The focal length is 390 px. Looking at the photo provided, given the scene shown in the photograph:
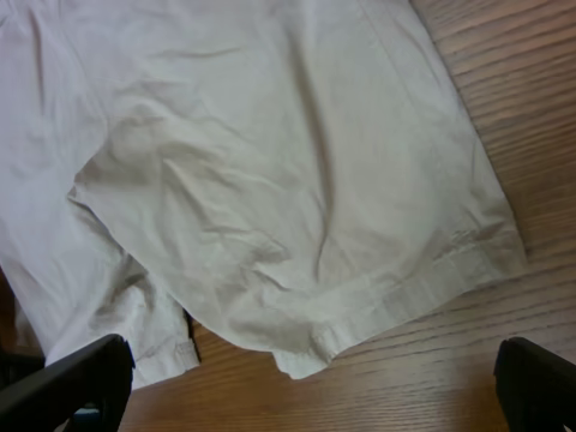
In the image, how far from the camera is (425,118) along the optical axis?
0.927 feet

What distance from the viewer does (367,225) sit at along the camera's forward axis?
12.49 inches

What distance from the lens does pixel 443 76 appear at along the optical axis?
10.70 inches

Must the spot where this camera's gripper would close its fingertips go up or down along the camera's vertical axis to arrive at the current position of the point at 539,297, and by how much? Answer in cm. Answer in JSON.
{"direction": "down", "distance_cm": 2.6}

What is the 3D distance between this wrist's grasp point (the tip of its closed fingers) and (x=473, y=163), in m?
0.234

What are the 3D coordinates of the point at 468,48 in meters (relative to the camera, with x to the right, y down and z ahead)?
(0.126, -0.117, 0.262)

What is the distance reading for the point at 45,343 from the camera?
521 millimetres

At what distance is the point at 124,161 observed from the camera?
0.405 meters

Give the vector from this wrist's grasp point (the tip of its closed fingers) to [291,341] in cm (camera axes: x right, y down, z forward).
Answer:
(-0.3, 8.4, 27.4)

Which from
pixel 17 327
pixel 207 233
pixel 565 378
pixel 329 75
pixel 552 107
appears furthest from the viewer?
pixel 17 327

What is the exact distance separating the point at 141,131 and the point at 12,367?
0.317 m

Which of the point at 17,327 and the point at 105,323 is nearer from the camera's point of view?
the point at 105,323

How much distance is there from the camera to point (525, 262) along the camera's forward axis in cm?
27.6

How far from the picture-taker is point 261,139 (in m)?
0.340

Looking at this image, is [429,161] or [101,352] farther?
[429,161]

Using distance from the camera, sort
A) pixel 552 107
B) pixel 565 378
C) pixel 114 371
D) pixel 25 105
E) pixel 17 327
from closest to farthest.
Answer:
pixel 565 378, pixel 114 371, pixel 552 107, pixel 25 105, pixel 17 327

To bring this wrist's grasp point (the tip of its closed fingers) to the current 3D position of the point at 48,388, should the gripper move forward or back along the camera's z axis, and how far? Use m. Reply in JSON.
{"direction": "back", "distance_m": 0.026}

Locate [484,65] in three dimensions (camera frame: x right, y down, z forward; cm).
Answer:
(13.6, -10.5, 26.0)

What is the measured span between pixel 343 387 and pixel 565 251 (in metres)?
0.220

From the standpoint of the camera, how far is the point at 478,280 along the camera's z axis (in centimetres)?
29.2

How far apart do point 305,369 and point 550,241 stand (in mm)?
232

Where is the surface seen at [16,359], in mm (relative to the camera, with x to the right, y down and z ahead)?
(-314, 166, 469)

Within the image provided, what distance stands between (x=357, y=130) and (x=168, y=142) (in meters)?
0.184

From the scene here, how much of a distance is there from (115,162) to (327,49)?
24.5 cm

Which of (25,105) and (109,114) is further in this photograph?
(25,105)

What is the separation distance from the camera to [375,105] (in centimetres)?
29.5

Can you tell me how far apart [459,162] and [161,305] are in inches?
13.00
